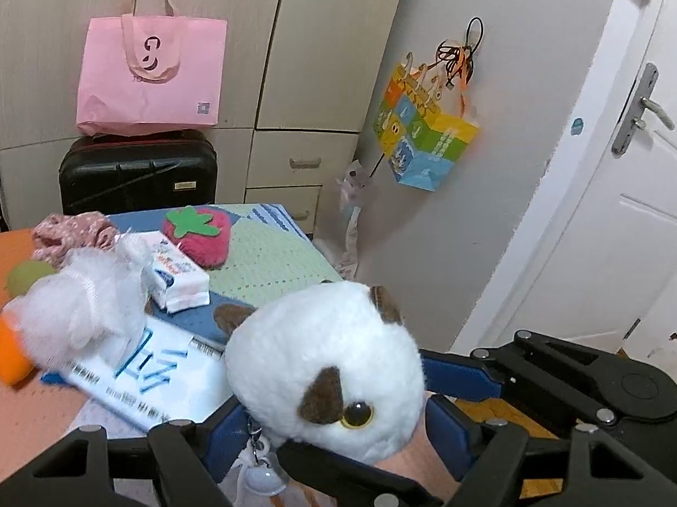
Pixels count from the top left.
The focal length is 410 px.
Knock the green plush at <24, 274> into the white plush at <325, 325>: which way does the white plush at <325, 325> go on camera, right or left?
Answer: Right.
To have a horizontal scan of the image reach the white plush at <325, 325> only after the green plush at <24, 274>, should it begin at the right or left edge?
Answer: Left.
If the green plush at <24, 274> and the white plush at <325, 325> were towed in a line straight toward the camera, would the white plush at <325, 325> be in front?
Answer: Yes.
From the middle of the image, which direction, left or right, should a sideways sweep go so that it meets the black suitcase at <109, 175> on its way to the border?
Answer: Left.
